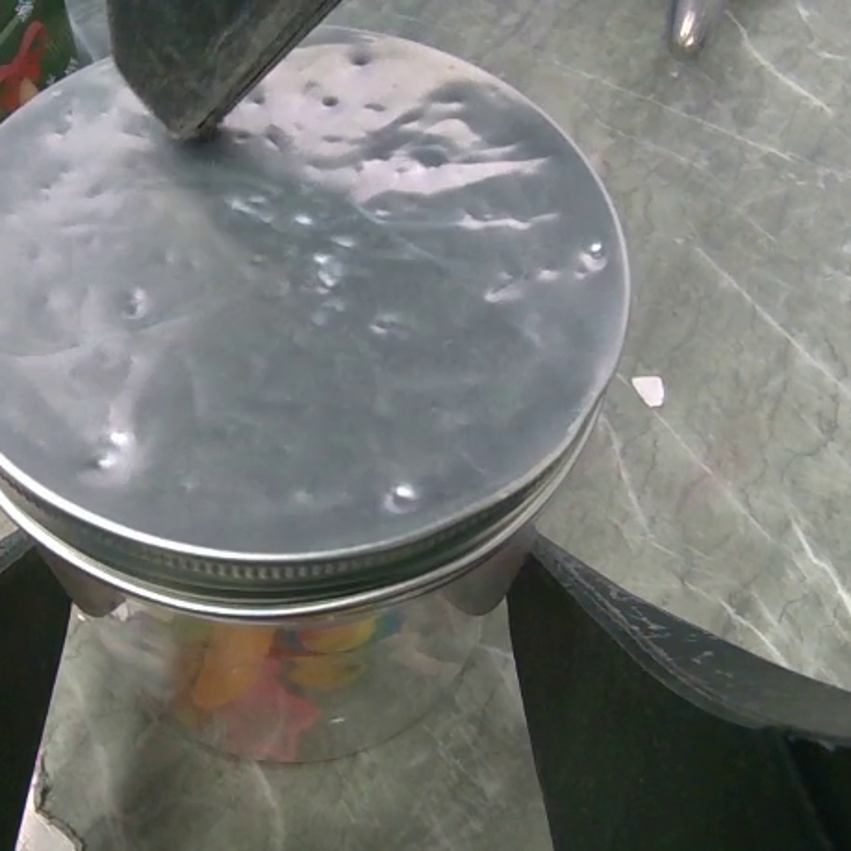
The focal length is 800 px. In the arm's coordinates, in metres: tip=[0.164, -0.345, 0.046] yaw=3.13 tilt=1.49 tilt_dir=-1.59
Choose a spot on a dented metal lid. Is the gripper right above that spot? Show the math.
Dented metal lid: pixel (284, 316)
Spot straight below the gripper: (293, 543)
Error right in the image: about -0.002 m
Error up in the image: about -0.008 m, after correcting for the viewing angle (in raw pixels, the point is above the landing spot)
Image right, in the arm's axes = (cos(yaw), sin(yaw)) = (cos(3.13), sin(3.13)) = (-1.000, 0.012)
Image up, in the arm's axes = (-sin(yaw), cos(yaw)) = (-0.012, -1.000)
Move = error right * image right + error up * image up = -0.002 * (-1.000, 0.012) + (-0.008) * (-0.012, -1.000) = (0.002, 0.008) m
Goal = tip + move = (0.164, -0.345) + (0.002, 0.008) = (0.166, -0.337) m
Distance to move = sqrt(0.002^2 + 0.008^2) = 0.008 m
Lined up (within 0.02 m)? 0.008 < 0.02, so yes
